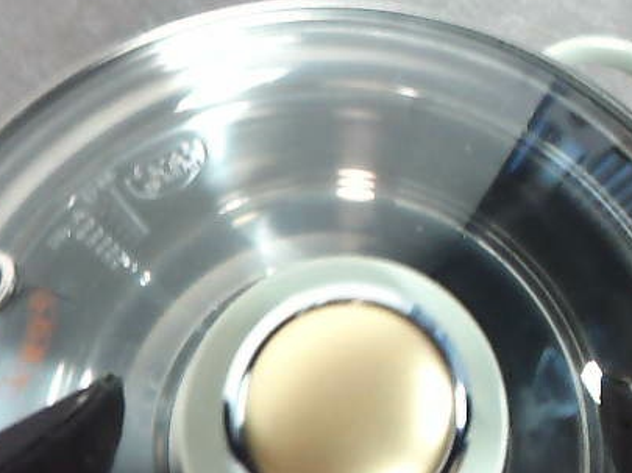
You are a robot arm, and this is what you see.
**Question:** My hand camera: how far up or down to the knob seen at (x=344, y=414) from my aim, in centimetres?
**Answer:** down 0.4 centimeters

**Question:** For alignment with the knob seen at (x=344, y=414), what lateral step should the arm take, in centimetres?
**Answer:** left 0.3 centimeters

**Question:** At what distance from the camera does the knob seen at (x=344, y=414) appear, in centimetres?
**Answer:** roughly 13.3 centimeters

